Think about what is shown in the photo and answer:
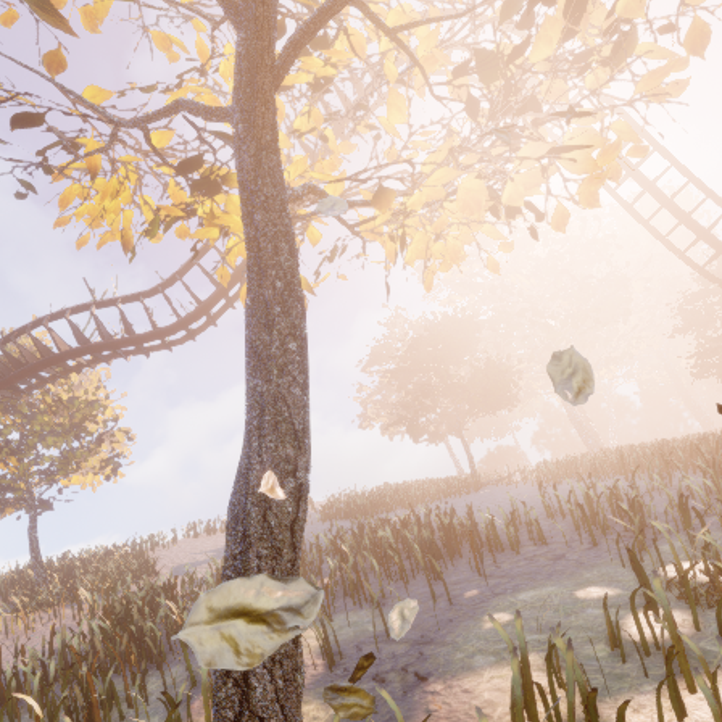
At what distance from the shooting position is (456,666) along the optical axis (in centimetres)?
637

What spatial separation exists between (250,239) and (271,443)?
1.49m

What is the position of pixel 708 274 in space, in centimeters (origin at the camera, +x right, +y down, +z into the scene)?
(1350, -327, 2052)

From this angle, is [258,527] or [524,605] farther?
[524,605]

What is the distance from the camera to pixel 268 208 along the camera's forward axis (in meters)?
3.69

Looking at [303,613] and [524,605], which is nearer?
[303,613]

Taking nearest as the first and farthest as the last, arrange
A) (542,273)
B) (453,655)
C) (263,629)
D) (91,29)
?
(263,629)
(453,655)
(91,29)
(542,273)

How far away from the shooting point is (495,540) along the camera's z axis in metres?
12.0

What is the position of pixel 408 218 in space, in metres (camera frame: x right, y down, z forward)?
(0.64, -1.92, 7.21)

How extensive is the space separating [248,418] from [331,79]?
6341 millimetres

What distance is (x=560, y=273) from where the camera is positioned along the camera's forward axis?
3669cm

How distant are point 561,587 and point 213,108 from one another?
842 centimetres

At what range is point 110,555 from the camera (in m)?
25.8

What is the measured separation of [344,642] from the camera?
8324 millimetres

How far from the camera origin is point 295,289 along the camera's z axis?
11.9ft

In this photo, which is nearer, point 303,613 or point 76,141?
point 303,613

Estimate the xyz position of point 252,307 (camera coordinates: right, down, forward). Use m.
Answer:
(-0.74, -0.35, 3.51)

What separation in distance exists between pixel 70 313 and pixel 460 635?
15.9 metres

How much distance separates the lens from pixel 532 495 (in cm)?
2030

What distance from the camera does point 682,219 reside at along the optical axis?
1967cm

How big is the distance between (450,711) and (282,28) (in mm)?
8132

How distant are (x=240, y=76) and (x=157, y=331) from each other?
14318 millimetres

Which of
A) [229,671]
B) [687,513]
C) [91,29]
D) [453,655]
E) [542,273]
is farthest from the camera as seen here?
[542,273]
